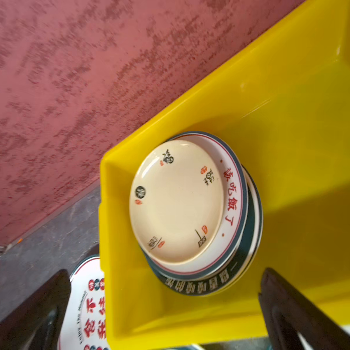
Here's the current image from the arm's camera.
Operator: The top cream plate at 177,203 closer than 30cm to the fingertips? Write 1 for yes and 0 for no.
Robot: 1
